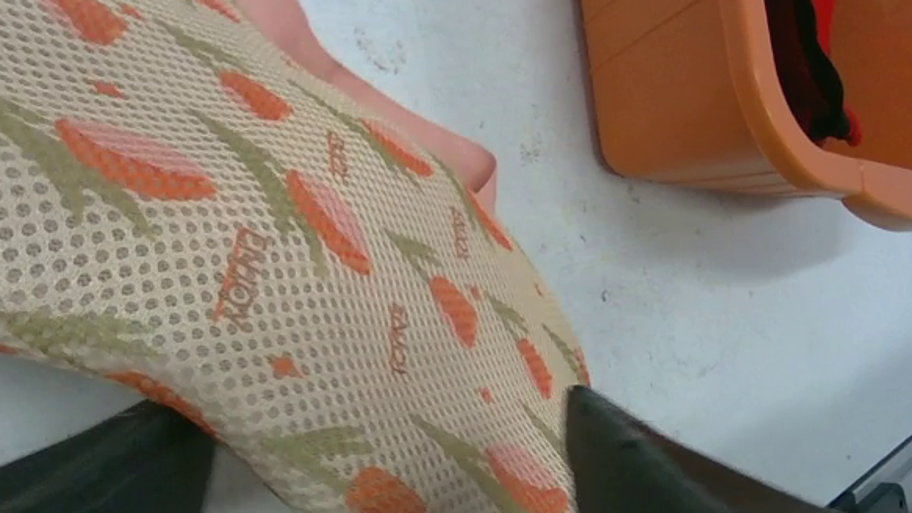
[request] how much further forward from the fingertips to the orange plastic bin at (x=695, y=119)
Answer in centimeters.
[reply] 16.7 cm
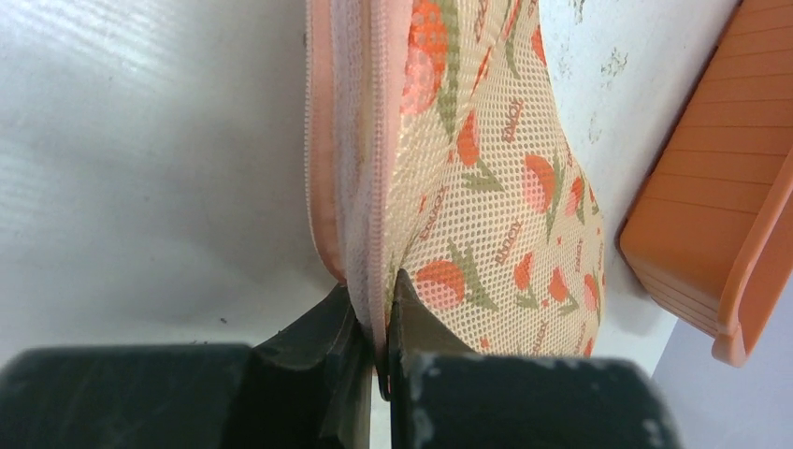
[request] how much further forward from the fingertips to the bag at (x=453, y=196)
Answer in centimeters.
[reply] 3.6 cm
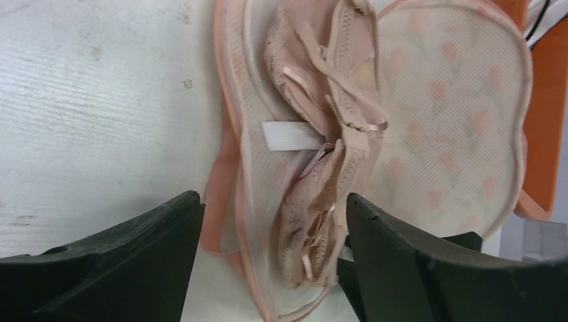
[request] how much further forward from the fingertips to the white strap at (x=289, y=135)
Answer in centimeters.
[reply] 7.5 cm
